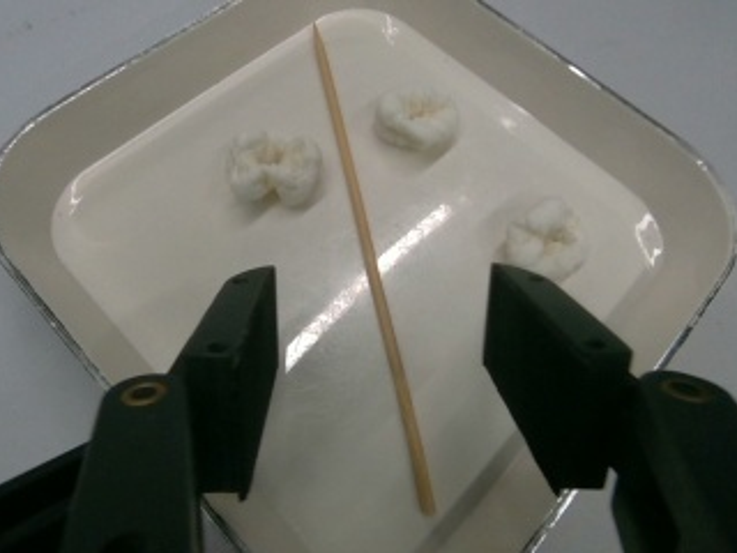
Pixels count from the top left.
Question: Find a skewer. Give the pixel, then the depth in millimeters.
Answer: (367, 247), 136 millimetres

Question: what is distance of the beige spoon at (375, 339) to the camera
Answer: I can't find the beige spoon in this picture.

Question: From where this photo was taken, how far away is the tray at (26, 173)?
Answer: 120 millimetres.

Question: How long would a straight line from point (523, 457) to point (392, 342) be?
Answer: 40 millimetres.

